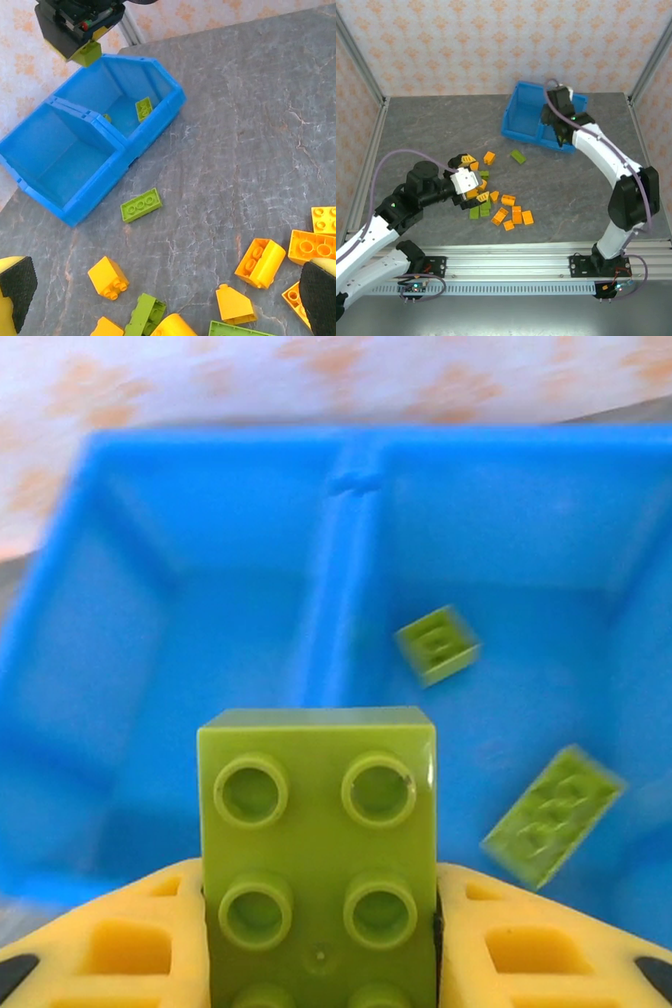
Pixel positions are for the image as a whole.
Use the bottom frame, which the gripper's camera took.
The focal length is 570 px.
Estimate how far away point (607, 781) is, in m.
0.271
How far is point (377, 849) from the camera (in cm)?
7.3
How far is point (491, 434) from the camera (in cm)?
25.9
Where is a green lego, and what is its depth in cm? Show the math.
Position in the image: (317, 874)
Edge pixels: (202, 875), (437, 868)
Apparent span = sqrt((437 - 202)^2 + (875 - 868)^2) = 235 px
Real span: about 3.0 cm
Distance from the camera = focal length * real span / apparent span = 570 * 3.0 / 235 = 7.3 cm
